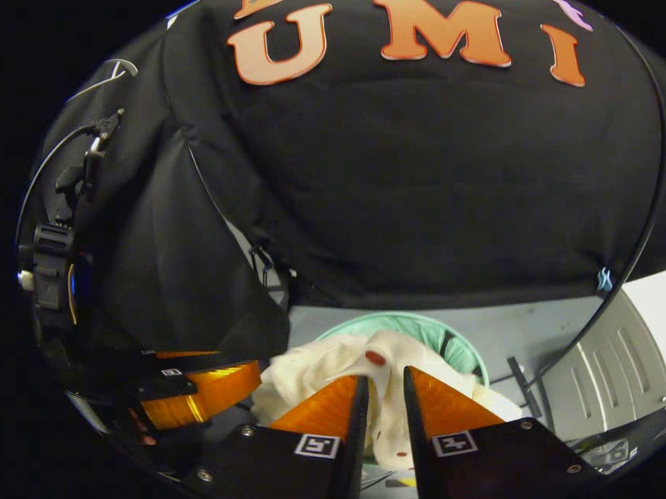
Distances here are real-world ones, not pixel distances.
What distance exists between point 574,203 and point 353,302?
1.10 meters

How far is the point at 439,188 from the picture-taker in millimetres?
702

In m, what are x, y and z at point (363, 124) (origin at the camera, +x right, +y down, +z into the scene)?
(0.070, -0.411, 0.640)

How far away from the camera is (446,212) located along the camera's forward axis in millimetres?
750

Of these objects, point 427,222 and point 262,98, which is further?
point 427,222

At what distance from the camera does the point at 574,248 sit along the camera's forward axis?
27.44 inches

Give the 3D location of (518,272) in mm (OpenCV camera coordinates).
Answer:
(777, 110, 844)

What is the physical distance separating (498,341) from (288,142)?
121.1cm

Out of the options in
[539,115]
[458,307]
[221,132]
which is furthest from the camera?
[458,307]

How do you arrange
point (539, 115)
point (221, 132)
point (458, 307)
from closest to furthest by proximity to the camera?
point (539, 115) < point (221, 132) < point (458, 307)

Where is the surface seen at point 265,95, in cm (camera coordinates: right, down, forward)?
(-23.6, -53.2, 61.8)

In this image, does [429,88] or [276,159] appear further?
[276,159]

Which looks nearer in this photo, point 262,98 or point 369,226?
point 262,98

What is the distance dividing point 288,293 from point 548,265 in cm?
121.1

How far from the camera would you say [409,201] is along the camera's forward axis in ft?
2.51

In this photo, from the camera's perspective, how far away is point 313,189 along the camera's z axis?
2.733 ft

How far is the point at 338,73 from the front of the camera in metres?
0.55

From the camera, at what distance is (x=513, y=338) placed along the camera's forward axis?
0.83 meters

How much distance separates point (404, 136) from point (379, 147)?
8.3cm

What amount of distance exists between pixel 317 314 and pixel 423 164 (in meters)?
0.93

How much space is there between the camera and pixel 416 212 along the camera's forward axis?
2.580 ft

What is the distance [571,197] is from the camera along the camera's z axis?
1.862ft

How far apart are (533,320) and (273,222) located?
125.0 centimetres
